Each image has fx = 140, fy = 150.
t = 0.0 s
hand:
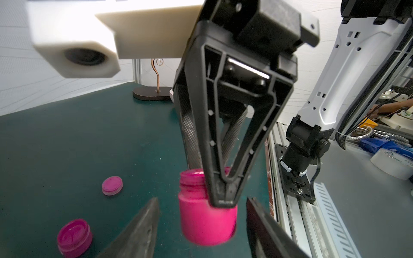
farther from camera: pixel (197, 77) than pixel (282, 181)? No
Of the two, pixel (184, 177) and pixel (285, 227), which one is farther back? Pixel (285, 227)
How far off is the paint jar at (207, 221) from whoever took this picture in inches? Approx. 3.2 in
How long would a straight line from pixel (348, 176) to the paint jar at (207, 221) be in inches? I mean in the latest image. Approx. 22.2 in
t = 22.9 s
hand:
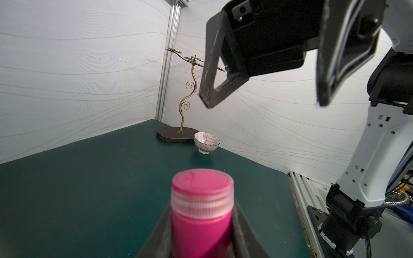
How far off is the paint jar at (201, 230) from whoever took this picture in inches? Approx. 2.7 in
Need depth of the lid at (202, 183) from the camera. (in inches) Approx. 3.0 in
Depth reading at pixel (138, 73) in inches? Approx. 24.7 in
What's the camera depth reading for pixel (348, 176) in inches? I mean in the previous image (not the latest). Approx. 17.1 in
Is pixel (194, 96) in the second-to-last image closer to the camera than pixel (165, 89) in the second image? Yes
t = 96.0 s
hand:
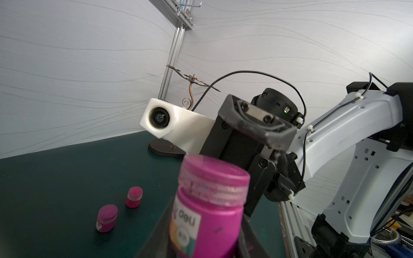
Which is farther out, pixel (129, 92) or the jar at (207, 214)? Pixel (129, 92)
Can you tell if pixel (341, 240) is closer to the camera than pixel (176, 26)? Yes
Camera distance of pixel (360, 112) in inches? Approx. 8.6 in
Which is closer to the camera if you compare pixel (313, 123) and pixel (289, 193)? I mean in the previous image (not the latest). Pixel (289, 193)
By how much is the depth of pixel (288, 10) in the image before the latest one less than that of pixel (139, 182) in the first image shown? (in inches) 7.0 in
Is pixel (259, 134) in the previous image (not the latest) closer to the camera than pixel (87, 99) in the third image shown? No
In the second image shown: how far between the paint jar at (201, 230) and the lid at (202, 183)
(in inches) Approx. 0.8 in
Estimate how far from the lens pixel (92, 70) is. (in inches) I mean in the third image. Approx. 18.3 in
